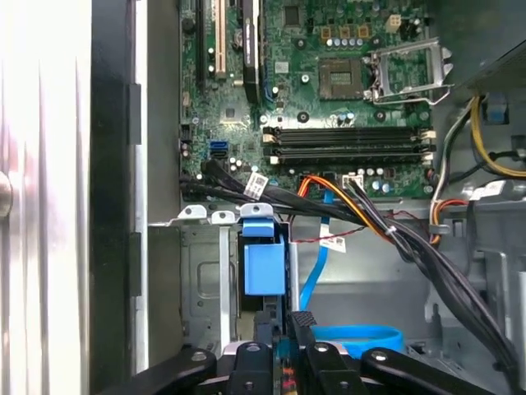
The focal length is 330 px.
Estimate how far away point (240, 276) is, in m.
0.179
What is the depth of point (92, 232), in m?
0.161
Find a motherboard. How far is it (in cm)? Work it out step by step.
Location: (282, 103)
Edges: (181, 99), (418, 99)
Span in pixels = 418 - 181 = 237 px
Physical span ≈ 23.3 cm
Depth = focal length · physical span / span in pixels = 330 · 23.3 / 237 = 32.4 cm
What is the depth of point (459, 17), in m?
0.286
